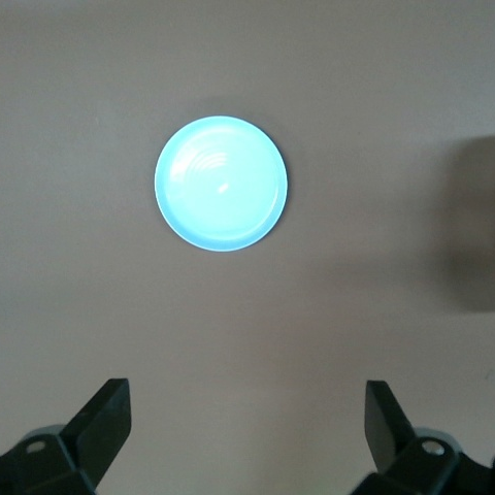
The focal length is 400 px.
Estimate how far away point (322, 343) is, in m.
0.615
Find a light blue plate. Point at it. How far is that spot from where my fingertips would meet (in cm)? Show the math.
Where the fingertips would meet: pixel (247, 403), depth ≈ 16.4 cm
Light blue plate: pixel (220, 175), depth ≈ 56.3 cm
Forward = object depth − fingertip depth = 56.3 − 16.4 = 39.9 cm
Right of the fingertips ≈ -6.3 cm
Down from the fingertips ≈ -16.9 cm
Straight-line distance = √(forward² + right² + down²) = √(39.9² + (-6.3)² + (-16.9)²) = 43.8 cm
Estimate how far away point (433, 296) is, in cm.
59.8
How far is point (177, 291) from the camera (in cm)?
60.4
